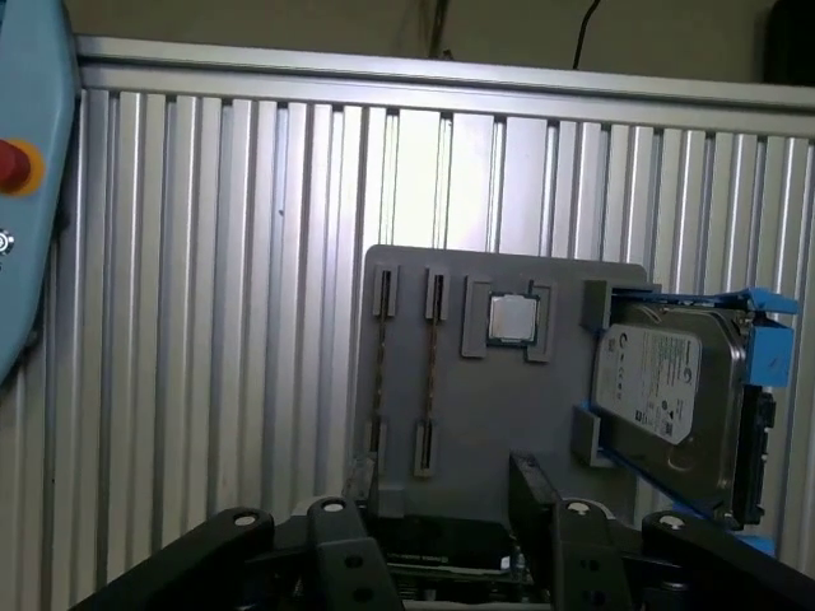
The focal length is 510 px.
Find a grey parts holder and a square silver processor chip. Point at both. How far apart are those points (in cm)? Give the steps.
Grey parts holder: pixel (504, 382), depth: about 36.6 cm
Square silver processor chip: pixel (513, 312), depth: about 35.3 cm
Offset across the image: about 5.1 cm
Depth offset = 36.6 - 35.3 = 1.3 cm
Total distance = sqrt(offset across the image^2 + depth offset^2) = sqrt(5.1^2 + 1.3^2) = 5.3 cm
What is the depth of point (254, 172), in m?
0.363
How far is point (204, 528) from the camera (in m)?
0.097
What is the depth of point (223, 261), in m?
0.366
